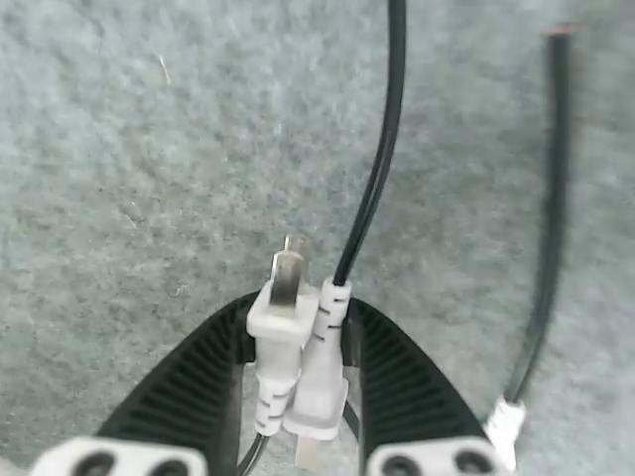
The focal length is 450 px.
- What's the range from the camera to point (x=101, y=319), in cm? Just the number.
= 16.4
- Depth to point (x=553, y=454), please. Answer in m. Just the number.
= 0.179
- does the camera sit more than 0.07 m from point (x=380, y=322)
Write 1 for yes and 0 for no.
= 1
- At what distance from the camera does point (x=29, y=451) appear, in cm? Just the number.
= 21.0
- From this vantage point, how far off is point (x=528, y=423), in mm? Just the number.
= 171
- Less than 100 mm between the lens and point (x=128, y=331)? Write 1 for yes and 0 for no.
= 0
